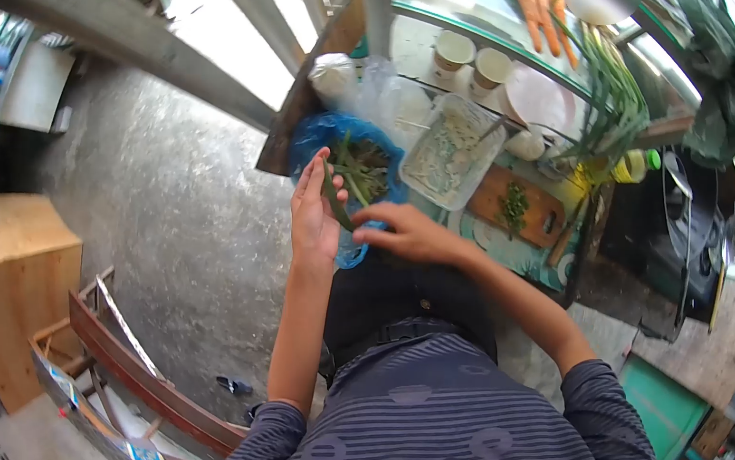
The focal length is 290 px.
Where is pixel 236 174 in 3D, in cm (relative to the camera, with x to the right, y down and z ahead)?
(-68.9, -29.5, 140.7)

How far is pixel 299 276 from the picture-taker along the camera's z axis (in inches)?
12.43

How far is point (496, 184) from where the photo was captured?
0.561 metres

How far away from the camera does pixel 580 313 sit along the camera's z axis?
1506 mm

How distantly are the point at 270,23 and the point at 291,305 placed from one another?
38.2 centimetres

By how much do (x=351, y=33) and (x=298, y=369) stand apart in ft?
1.940

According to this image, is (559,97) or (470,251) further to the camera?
(559,97)

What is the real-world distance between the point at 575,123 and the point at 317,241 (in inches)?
24.45

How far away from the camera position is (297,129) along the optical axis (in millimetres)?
467

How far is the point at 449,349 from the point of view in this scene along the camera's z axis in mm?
312

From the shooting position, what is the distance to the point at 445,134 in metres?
0.572

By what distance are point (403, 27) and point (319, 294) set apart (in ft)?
1.862

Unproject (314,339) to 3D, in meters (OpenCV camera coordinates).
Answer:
(-0.064, 0.132, 0.333)

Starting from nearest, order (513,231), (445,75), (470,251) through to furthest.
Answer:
(470,251)
(445,75)
(513,231)

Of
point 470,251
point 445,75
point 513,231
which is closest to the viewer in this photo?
point 470,251

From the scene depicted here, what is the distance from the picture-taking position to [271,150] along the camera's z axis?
427 mm

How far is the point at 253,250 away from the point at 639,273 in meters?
1.652

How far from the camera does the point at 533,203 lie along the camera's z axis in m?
0.566

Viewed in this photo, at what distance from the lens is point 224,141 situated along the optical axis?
1.423 m

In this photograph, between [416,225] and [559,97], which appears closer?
[416,225]

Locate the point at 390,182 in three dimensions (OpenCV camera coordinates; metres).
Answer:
(0.040, -0.083, 0.511)

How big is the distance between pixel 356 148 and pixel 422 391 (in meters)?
0.401
